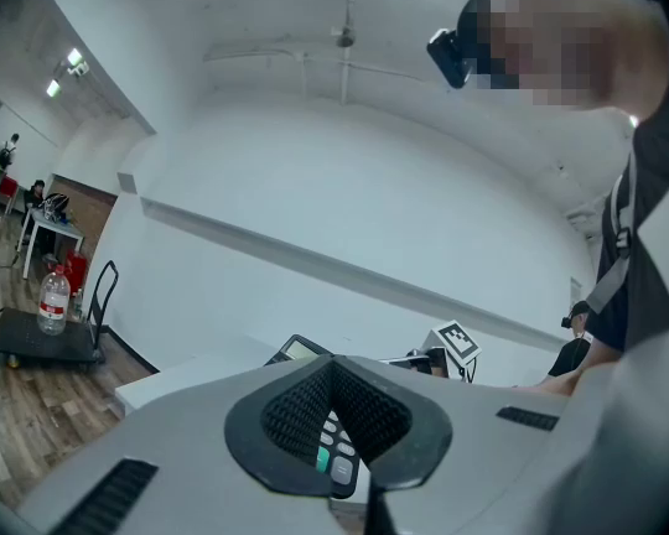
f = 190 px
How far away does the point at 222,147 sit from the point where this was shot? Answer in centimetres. 121.7 centimetres
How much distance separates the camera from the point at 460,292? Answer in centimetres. 106.0 centimetres
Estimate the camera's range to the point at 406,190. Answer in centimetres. 115.4 centimetres
